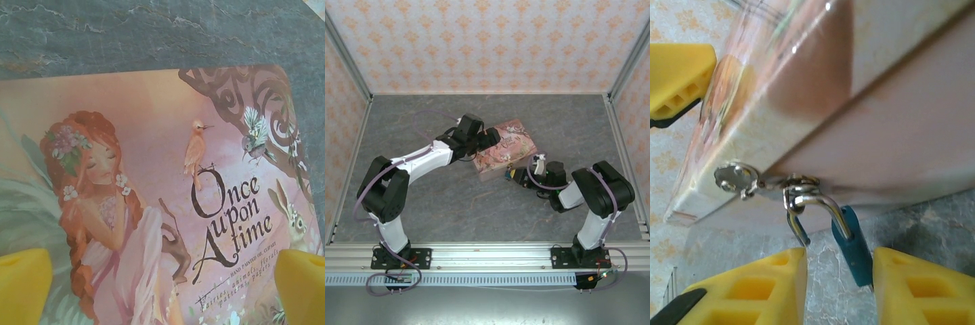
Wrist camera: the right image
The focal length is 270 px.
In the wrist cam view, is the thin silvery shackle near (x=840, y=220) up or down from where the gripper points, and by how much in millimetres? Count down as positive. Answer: -12
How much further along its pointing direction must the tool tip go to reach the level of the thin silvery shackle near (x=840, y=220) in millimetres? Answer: 7
